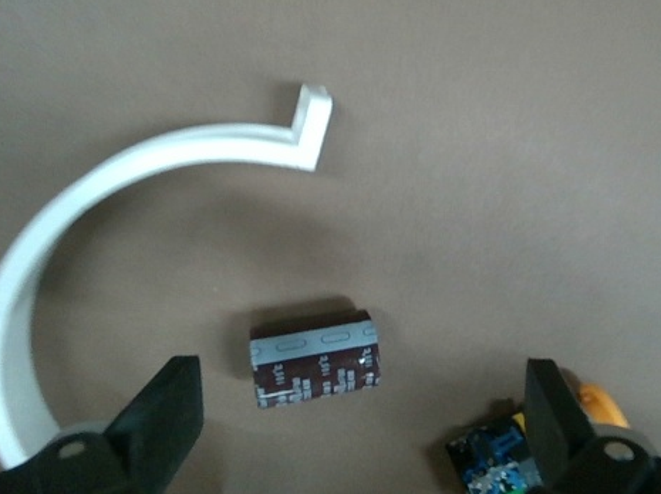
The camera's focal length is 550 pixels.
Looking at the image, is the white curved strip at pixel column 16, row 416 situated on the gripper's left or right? left
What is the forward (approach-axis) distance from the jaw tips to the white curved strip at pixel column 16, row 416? 0.013 meters
